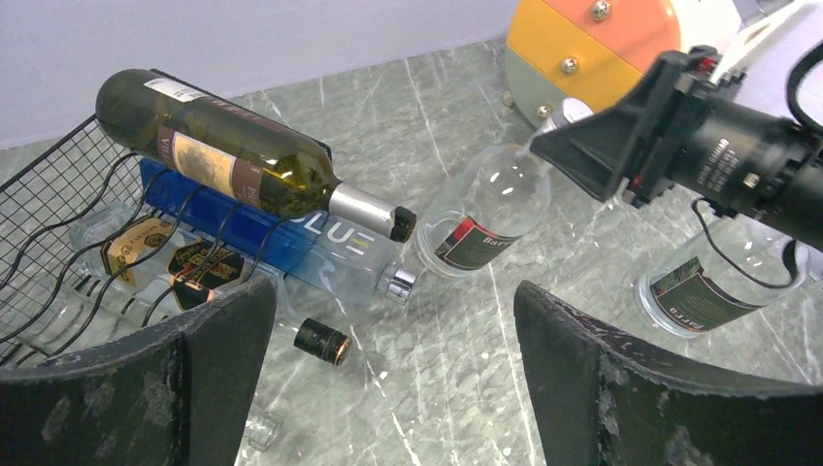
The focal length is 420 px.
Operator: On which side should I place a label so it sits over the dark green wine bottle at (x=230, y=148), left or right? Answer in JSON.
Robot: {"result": "left"}
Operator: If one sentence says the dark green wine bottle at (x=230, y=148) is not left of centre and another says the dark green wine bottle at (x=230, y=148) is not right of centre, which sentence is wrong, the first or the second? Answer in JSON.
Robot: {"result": "the first"}
